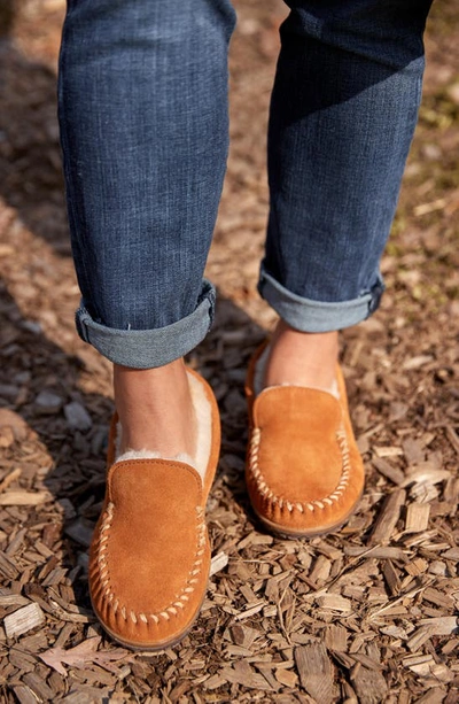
What's the camera's distance to the tan suede loafer at column 154, row 544? roughly 39.1in
What's the camera's distance to point column 141, row 60? roughly 33.5in
What's the camera's distance to point column 139, row 476? roughly 39.7in
